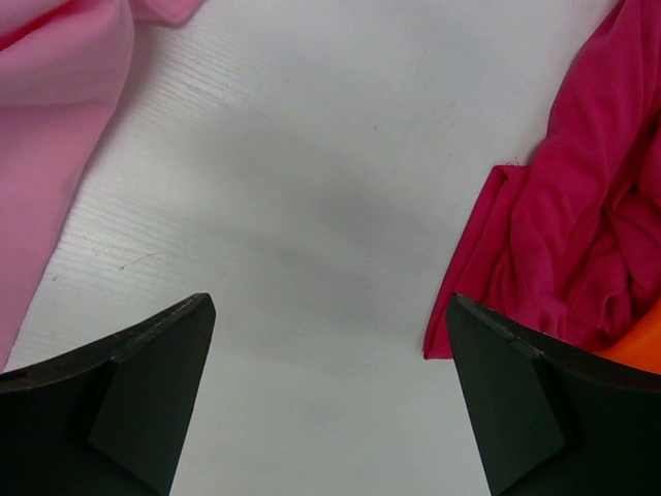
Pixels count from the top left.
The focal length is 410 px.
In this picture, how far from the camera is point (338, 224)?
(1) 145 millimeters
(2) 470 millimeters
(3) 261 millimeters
3

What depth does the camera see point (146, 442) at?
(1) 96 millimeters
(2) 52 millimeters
1

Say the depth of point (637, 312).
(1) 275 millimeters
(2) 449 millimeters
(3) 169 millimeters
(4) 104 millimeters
1

